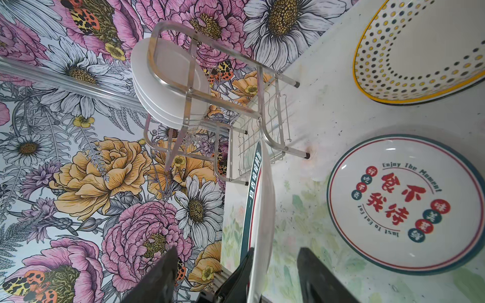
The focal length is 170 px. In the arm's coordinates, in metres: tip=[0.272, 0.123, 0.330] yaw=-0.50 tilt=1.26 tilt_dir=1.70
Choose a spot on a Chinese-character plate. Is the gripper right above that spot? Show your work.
Chinese-character plate: pixel (406, 204)
Spot straight below the gripper: (435, 246)
Gap right in the image ≈ -0.013 m
Gap up in the image ≈ 0.055 m
Image right, in the arm's axes = (cos(yaw), sin(yaw)) = (cos(-0.50), sin(-0.50)) = (0.878, -0.479)
Image up, in the arm's axes = (-sin(yaw), cos(yaw)) = (0.479, 0.878)
Move = gap right · image right + gap up · image up = -0.013 · (0.878, -0.479) + 0.055 · (0.479, 0.878) = (0.015, 0.055) m
Goal = tip + move = (0.272, 0.123) + (0.015, 0.055) = (0.287, 0.178) m
Distance to move = √(0.015² + 0.055²) = 0.057 m
Lined up (within 0.02 m)? 0.057 ≥ 0.02, so no
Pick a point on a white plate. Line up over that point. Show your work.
White plate: pixel (172, 58)
Spot straight below the gripper: (435, 246)
Gap right in the image ≈ -0.197 m
Gap up in the image ≈ 0.350 m
Image right, in the arm's axes = (cos(yaw), sin(yaw)) = (cos(-0.50), sin(-0.50)) = (0.878, -0.479)
Image up, in the arm's axes = (-sin(yaw), cos(yaw)) = (0.479, 0.878)
Move = gap right · image right + gap up · image up = -0.197 · (0.878, -0.479) + 0.350 · (0.479, 0.878) = (-0.005, 0.402) m
Goal = tip + move = (0.272, 0.123) + (-0.005, 0.402) = (0.267, 0.525) m
Distance to move = √((-0.005)² + 0.402²) = 0.402 m
Lined up to begin with (within 0.02 m)? 0.402 ≥ 0.02, so no
